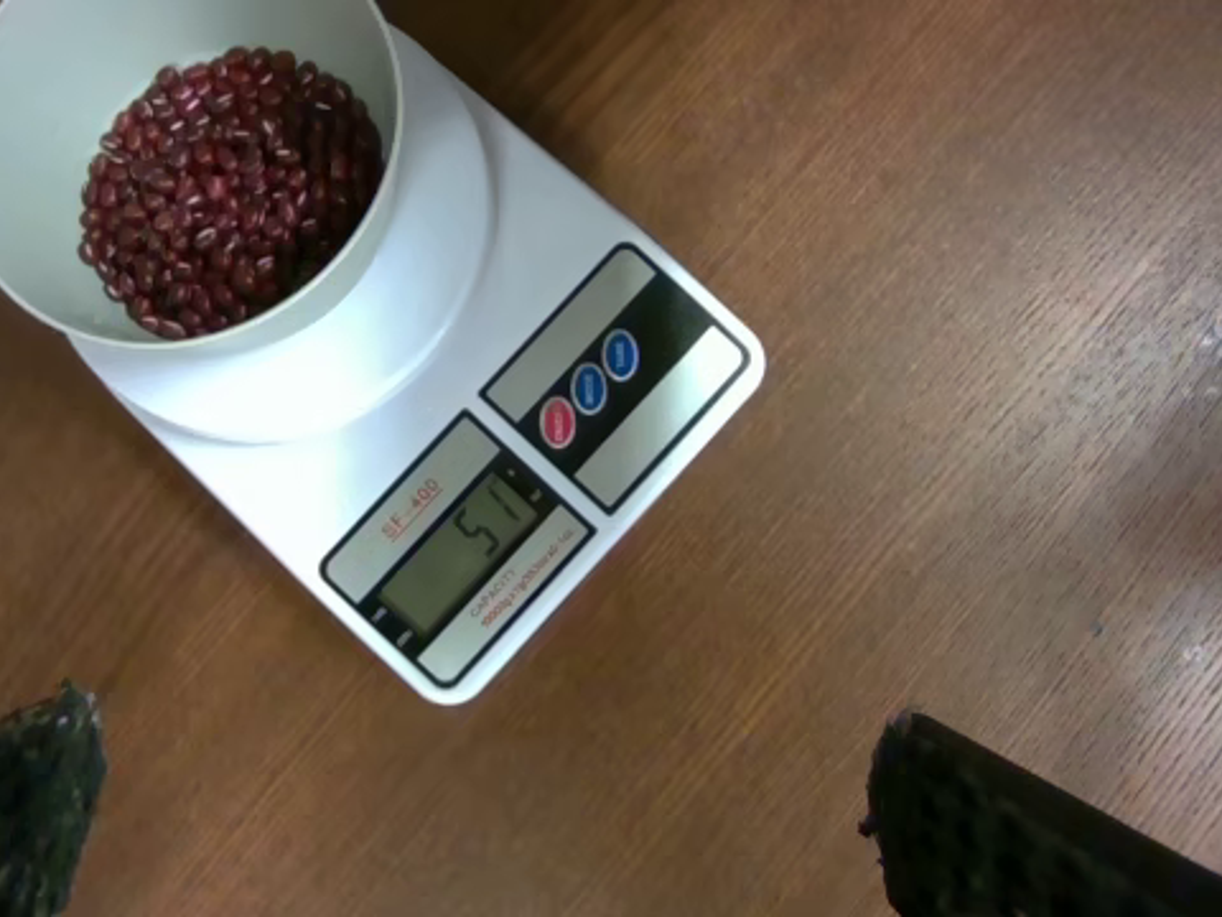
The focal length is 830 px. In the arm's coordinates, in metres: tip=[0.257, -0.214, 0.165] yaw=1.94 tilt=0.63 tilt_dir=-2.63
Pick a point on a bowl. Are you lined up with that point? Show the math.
Bowl: at (67, 59)
Spot straight below the gripper: (553, 656)
Error right in the picture: about -0.127 m
Error up in the picture: about 0.160 m
Picture right, in the arm's axes = (cos(yaw), sin(yaw)) = (cos(1.94), sin(1.94)) = (-0.361, 0.933)
Picture up, in the arm's axes = (-sin(yaw), cos(yaw)) = (-0.933, -0.361)
Move = error right * picture right + error up * picture up = -0.127 * (-0.361, 0.933) + 0.160 * (-0.933, -0.361) = (-0.103, -0.176) m
New position = tip + move = (0.257, -0.214) + (-0.103, -0.176) = (0.154, -0.390) m
Length of the move = sqrt((-0.103)^2 + (-0.176)^2) = 0.204 m
Lined up (within 0.02 m)? 0.204 >= 0.02, so no
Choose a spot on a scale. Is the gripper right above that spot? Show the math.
Scale: at (439, 447)
Spot straight below the gripper: (553, 656)
Error right in the picture: about -0.033 m
Error up in the picture: about 0.063 m
Picture right, in the arm's axes = (cos(yaw), sin(yaw)) = (cos(1.94), sin(1.94)) = (-0.361, 0.933)
Picture up, in the arm's axes = (-sin(yaw), cos(yaw)) = (-0.933, -0.361)
Move = error right * picture right + error up * picture up = -0.033 * (-0.361, 0.933) + 0.063 * (-0.933, -0.361) = (-0.047, -0.054) m
New position = tip + move = (0.257, -0.214) + (-0.047, -0.054) = (0.210, -0.268) m
Length of the move = sqrt((-0.047)^2 + (-0.054)^2) = 0.072 m
Lined up (within 0.02 m)? 0.072 >= 0.02, so no
